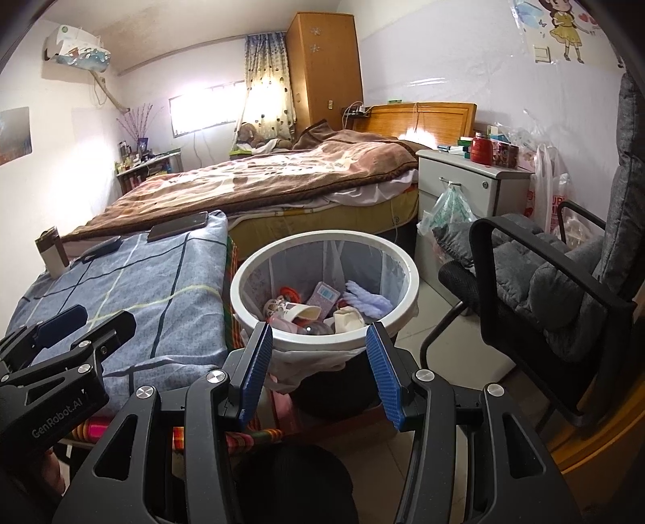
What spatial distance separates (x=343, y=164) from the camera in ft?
4.13

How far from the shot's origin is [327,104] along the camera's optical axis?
6.317 feet

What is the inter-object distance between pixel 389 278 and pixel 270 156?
1.76 m

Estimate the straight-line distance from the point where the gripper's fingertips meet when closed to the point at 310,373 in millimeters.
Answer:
121

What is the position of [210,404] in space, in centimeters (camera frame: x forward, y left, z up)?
(6.3, 3.2, -4.1)

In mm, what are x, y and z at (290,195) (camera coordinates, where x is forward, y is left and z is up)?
(892, 96, 271)

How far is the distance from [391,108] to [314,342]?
1827 millimetres

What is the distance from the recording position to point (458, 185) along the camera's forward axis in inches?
27.58

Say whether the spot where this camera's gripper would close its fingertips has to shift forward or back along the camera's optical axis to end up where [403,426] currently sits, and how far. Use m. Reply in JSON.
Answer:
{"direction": "back", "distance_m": 0.063}

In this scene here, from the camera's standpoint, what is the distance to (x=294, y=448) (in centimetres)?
24.1

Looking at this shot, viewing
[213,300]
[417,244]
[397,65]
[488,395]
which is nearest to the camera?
[488,395]

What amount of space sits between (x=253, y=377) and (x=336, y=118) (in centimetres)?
240.6

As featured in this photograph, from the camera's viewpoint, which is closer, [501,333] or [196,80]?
[501,333]

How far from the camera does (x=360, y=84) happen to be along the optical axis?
1871 millimetres

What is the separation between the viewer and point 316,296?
0.39 meters

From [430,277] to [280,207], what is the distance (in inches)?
27.44

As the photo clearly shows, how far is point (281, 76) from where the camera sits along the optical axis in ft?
7.15

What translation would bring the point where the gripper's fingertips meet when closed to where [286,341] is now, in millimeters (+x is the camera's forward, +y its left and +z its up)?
(93, 28, -30)

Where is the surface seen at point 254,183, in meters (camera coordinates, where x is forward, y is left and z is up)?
(1.084, 0.282, 0.398)

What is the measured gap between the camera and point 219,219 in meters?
0.54

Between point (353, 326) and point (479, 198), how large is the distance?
63.8 cm

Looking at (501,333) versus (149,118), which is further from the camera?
(149,118)

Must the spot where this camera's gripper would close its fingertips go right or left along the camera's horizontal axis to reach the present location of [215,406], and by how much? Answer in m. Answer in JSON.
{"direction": "left", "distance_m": 0.032}

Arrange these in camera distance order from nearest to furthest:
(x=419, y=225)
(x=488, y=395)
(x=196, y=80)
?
1. (x=488, y=395)
2. (x=419, y=225)
3. (x=196, y=80)

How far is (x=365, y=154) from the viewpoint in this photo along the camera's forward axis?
3.693 feet

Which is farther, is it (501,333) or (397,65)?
(397,65)

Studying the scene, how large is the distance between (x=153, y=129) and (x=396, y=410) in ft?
10.76
